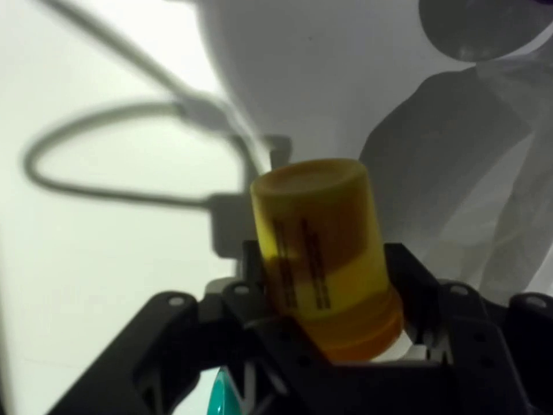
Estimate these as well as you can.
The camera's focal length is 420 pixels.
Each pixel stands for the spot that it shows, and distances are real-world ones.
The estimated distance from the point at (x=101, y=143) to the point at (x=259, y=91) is 7.0 centimeters.
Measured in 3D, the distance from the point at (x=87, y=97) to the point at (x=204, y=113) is 4.8 centimeters.
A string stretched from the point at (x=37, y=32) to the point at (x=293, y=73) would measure 10.0 centimeters.
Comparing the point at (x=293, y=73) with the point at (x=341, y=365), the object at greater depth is the point at (x=293, y=73).
